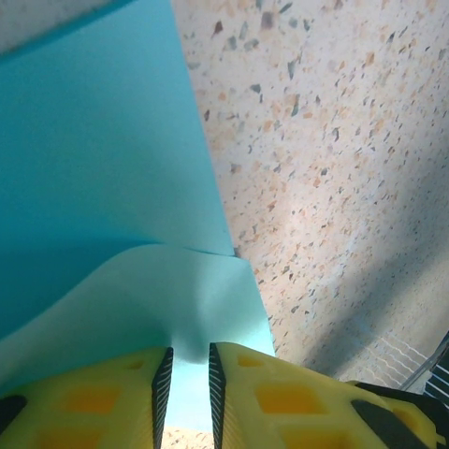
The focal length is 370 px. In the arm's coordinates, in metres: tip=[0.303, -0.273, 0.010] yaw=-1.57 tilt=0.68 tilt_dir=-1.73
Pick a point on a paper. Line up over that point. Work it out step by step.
Paper: pixel (60, 159)
Where the gripper would land: (179, 350)
Offset right in the picture ≈ -0.021 m
Offset up in the picture ≈ 0.058 m
Picture right, in the arm's axes = (cos(yaw), sin(yaw)) = (cos(-1.57), sin(-1.57)) = (0.001, -1.000)
Picture up, in the arm's axes = (-sin(yaw), cos(yaw)) = (1.000, 0.001)
Move = offset right × picture right + offset up × picture up = -0.021 × (0.001, -1.000) + 0.058 × (1.000, 0.001) = (0.058, 0.021) m
Goal = tip + move = (0.303, -0.273) + (0.058, 0.021) = (0.361, -0.252) m
Distance to move = √(0.058² + 0.021²) = 0.062 m
Lined up before moving (within 0.02 m)? 0.062 ≥ 0.02, so no
